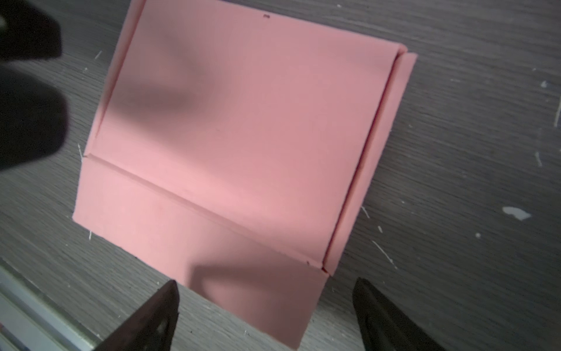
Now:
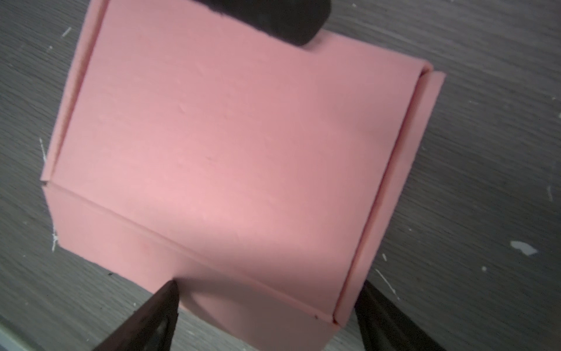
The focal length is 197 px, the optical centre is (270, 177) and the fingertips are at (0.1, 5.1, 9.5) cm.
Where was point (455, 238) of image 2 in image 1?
[447, 207]
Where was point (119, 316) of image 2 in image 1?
[145, 294]
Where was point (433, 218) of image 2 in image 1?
[425, 190]
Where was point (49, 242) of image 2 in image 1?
[86, 231]
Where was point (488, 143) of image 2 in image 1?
[472, 116]
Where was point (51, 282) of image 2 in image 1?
[89, 266]
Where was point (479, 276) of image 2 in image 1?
[473, 242]
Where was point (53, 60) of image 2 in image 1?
[88, 79]
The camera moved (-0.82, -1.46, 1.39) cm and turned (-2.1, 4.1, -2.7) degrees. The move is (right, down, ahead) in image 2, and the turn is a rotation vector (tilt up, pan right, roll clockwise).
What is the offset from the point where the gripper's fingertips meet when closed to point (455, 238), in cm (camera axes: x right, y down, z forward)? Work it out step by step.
In image 1: (447, 207)
Lens distortion: small
Without the rotation = (447, 207) rotated by (2.1, -4.1, 2.7) degrees = (421, 206)
Shift in x = 421 - 455 = -34 px
Pixels from centre = 421 - 270 = 151 px
Depth = (focal length * move right - pixels from centre * move ahead) / shift = (197 * (-0.82) - 151 * 1.39) / (-34) = (-161.54 - 209.89) / (-34) = -371.43 / (-34) = 10.9 cm
Right of the camera ~ 10.4 cm
Down from the camera ~ 3.2 cm
From the fingertips = (right, down, depth) - fingertips = (10.4, 3.2, 10.9) - (0.1, 5.1, 9.5) = (10.3, -1.9, 1.4) cm
Would the fingertips close on that exact spot? no
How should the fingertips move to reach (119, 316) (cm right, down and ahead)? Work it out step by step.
In image 1: (145, 294)
Lens distortion: small
Without the rotation = (145, 294) rotated by (2.1, -4.1, 2.7) degrees = (122, 284)
Shift in y = 284 - 316 = -32 px
Pixels from centre = 284 - 177 = 107 px
Depth = (focal length * move down - pixels from centre * move ahead) / shift = (197 * (-1.46) - 107 * 1.39) / (-32) = (-287.62 - 148.73) / (-32) = -436.35 / (-32) = 13.6 cm
Right of the camera ~ -10.5 cm
Down from the camera ~ 9.0 cm
From the fingertips = (right, down, depth) - fingertips = (-10.5, 9.0, 13.6) - (0.1, 5.1, 9.5) = (-10.6, 3.9, 4.1) cm
Would the fingertips close on that exact spot? no
